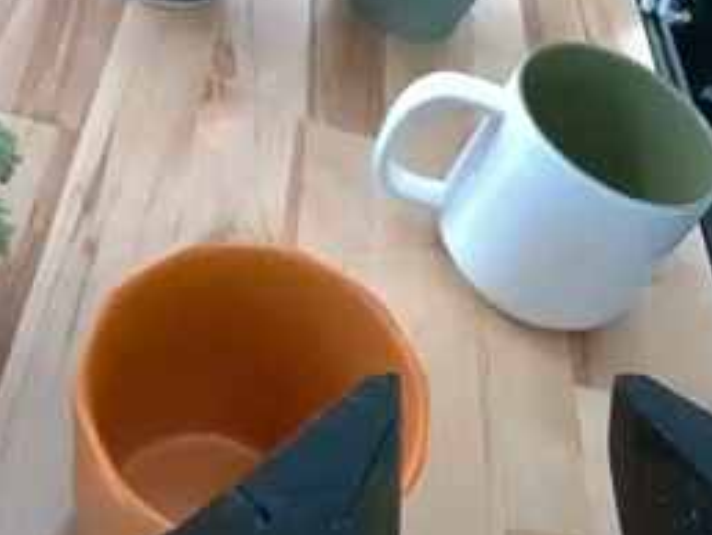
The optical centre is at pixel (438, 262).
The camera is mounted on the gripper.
Could you estimate the x, y, z coordinates of the white mug relative to the camera? I'd like them in centimetres, and the axes are x right, y up, z backward. Answer: (4.5, 3.3, -33.9)
